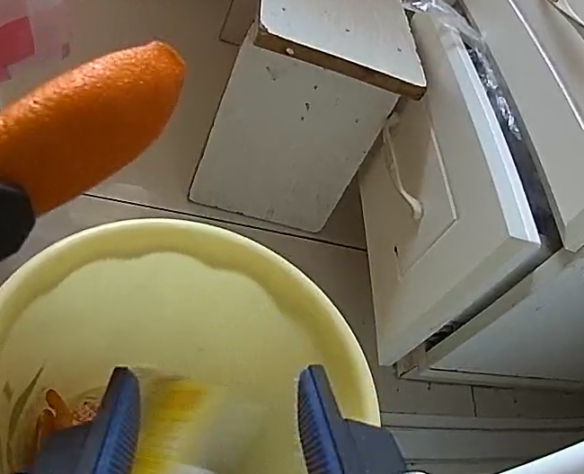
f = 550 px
Input: I need to know which is nearer the camera, the spot at (358, 156) or the spot at (539, 102).
A) the spot at (539, 102)
B) the spot at (358, 156)
Output: A
Input: Of the two, the spot at (49, 294) and the spot at (316, 143), which one is farther back?
A) the spot at (49, 294)
B) the spot at (316, 143)
Output: B
Input: Please report the distance between the lens and the spot at (150, 228).
A) 21 cm
B) 30 cm
Output: B
Input: Determine whether the spot at (79, 38) or the spot at (571, 340) is closer to the camera.
A) the spot at (79, 38)
B) the spot at (571, 340)
Output: B
Input: Can you estimate how far the spot at (571, 340) is from the spot at (358, 156)?
A) 15 cm
B) 41 cm
C) 29 cm
D) 21 cm
Output: C
